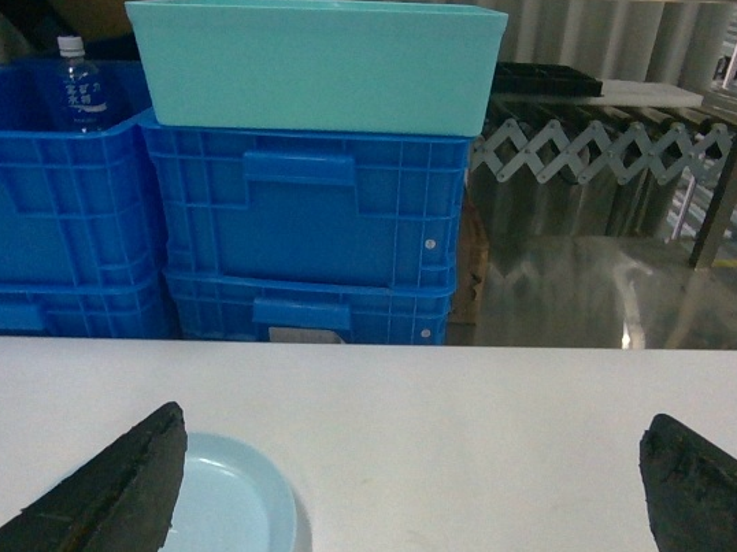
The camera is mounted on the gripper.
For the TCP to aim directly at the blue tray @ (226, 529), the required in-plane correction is 4.1 inches to the left and 9.9 inches down.
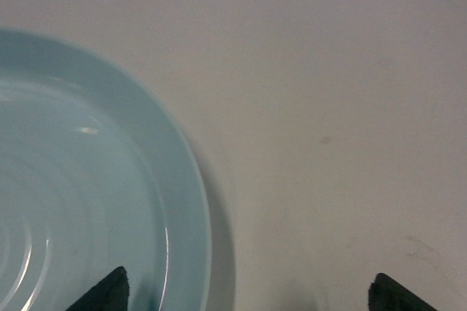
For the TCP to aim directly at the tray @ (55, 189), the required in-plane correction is 2.8 inches to the left and 0.4 inches up.
